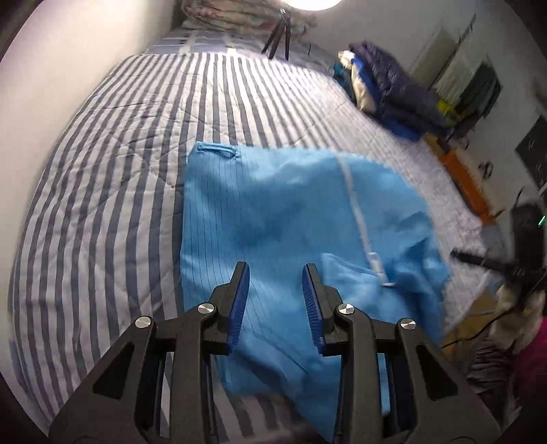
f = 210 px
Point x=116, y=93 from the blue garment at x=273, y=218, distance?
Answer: 430 mm
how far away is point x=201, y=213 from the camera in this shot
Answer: 181 mm
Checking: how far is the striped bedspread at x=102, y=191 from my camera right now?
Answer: 191 mm
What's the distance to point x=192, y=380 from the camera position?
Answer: 43 mm
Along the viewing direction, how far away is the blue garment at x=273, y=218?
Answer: 199 mm
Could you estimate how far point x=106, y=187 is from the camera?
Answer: 194 mm
